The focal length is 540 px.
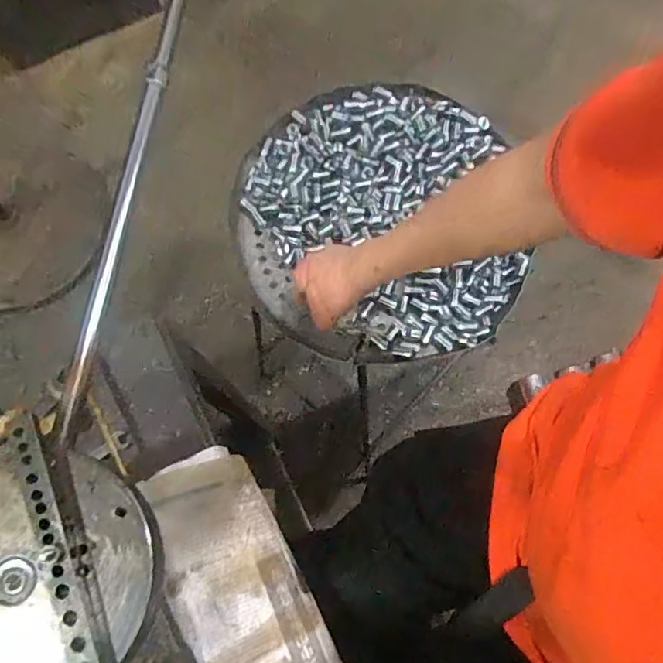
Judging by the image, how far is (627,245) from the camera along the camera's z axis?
1.021ft

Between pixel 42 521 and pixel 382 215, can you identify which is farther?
pixel 382 215

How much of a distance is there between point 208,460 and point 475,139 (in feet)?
1.740

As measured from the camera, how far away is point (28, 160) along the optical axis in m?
1.613

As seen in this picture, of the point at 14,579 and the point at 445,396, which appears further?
the point at 445,396

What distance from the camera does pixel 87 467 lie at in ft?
1.368

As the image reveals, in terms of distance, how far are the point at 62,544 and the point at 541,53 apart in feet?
6.464

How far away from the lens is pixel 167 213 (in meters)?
1.479

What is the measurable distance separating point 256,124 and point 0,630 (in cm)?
181.7

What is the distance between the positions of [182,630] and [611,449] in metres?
0.381

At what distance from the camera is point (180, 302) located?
142.7cm

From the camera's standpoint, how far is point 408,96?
2.550 feet

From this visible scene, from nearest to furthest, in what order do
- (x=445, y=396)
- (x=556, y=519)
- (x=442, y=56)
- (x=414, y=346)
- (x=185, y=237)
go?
(x=556, y=519) < (x=414, y=346) < (x=445, y=396) < (x=185, y=237) < (x=442, y=56)

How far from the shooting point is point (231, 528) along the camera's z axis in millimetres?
505

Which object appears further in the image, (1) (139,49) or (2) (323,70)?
(2) (323,70)

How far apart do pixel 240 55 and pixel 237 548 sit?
167.5 centimetres

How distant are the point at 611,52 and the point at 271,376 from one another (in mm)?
1550

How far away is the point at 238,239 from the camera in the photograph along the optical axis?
767mm

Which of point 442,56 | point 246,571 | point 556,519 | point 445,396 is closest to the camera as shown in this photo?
point 556,519

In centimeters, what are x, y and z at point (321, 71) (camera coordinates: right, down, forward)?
(-2.1, -80.0, 184.4)

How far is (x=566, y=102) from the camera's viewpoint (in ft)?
6.387

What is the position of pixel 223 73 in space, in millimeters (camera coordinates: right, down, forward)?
(-324, -786, 1861)

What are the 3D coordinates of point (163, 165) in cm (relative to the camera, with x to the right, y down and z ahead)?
(-56.2, -55.0, 201.0)
